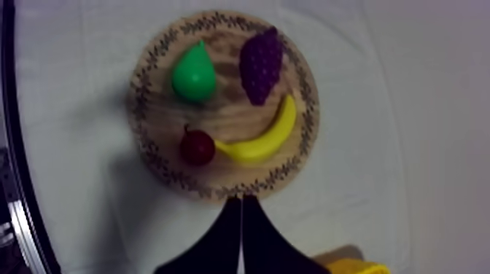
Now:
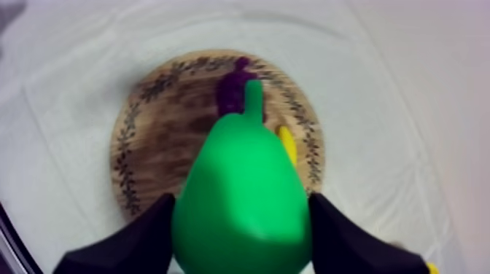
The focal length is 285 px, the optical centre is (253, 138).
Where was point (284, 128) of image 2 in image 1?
[289, 98]
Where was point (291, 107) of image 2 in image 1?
[300, 83]
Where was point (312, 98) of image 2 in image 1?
[319, 84]
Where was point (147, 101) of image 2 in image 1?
[185, 33]
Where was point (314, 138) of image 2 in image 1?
[312, 115]
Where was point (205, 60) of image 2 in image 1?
[242, 20]
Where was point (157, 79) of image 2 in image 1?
[199, 19]
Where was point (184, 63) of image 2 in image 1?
[224, 16]
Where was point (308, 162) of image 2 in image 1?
[302, 135]
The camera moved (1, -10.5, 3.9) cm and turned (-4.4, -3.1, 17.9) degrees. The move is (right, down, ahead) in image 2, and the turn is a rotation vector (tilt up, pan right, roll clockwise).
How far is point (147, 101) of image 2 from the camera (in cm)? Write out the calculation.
Same point in image 1: (185, 33)
Lens distortion: too large to triangulate
Depth ~ 35.9 cm
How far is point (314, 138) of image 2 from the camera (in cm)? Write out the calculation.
Same point in image 1: (312, 115)
Lens distortion: small
With the camera's turn undone = (312, 115) rotated by (4.4, 3.1, -17.9) degrees = (315, 73)
Parallax in y = 73 - 138 = -65 px
Pixels from centre = 73 - 138 = -65 px
Depth = (focal length * move down - pixels from centre * move ahead) / parallax = (285 * (-10.5) - (-65) * 3.9) / (-65) = (-2992.5 - (-253.5)) / (-65) = -2739 / (-65) = 42.1 cm
